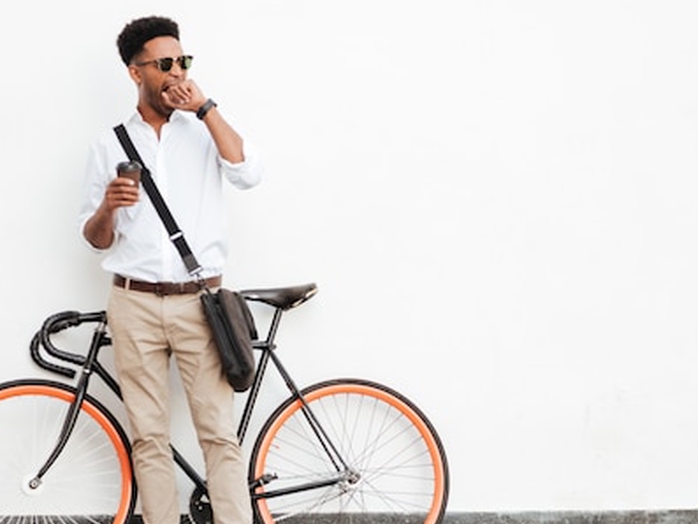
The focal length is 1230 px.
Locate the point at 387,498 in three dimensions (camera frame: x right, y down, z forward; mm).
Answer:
(183, 1116, 5799)

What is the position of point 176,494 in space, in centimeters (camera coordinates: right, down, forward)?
(-77, 104, 550)

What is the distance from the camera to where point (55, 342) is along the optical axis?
19.0 feet

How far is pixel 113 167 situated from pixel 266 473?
1556 mm

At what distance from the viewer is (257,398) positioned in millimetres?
5799

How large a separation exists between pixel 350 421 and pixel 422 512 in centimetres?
55

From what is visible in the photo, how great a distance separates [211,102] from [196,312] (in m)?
0.90

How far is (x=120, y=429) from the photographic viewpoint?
5.51 meters

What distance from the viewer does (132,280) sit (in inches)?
211

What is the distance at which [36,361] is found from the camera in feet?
18.3

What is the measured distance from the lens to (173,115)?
17.7 feet

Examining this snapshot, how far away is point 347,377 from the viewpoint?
583 centimetres

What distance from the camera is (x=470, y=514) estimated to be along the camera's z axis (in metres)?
5.78

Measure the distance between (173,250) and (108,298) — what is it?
2.04ft

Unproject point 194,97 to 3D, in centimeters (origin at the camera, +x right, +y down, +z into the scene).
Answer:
(-65, -69, 520)

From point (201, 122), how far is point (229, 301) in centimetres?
82

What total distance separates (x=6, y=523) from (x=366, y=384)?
5.85 ft

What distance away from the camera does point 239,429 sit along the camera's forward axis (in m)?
5.65
